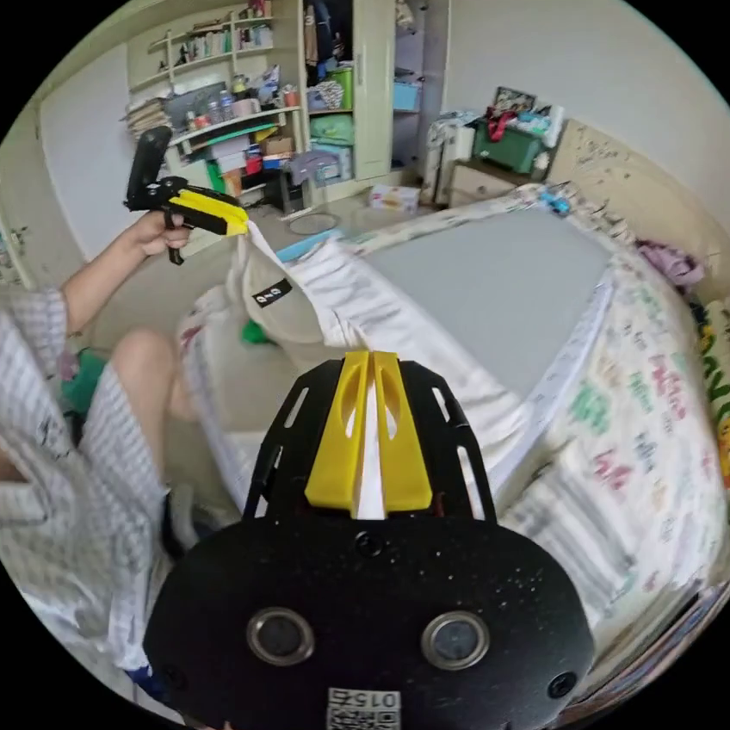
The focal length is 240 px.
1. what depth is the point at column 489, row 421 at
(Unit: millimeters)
355 millimeters
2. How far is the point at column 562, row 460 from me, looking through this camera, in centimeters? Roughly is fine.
29 centimeters
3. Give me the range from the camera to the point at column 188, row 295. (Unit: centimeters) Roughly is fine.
150 centimeters
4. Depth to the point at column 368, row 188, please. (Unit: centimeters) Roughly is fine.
224 centimeters
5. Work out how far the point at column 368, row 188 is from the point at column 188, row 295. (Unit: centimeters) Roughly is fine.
210 centimeters
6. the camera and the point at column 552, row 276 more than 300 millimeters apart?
yep
